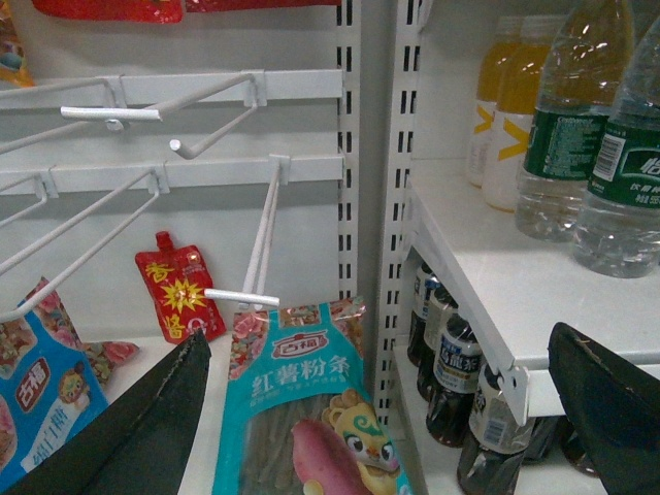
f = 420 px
depth to the teal noodle packet at pixel (x=310, y=414) (mm) ... 448
shallower of the spot at (x=304, y=149) and the spot at (x=216, y=61) ... spot at (x=216, y=61)
distance from camera to the spot at (x=261, y=375) (mm) ... 525
range the teal noodle packet at pixel (x=310, y=414) to the spot at (x=263, y=64) (mm) ... 393
the spot at (x=200, y=183) distance from viewpoint (mm) ... 499
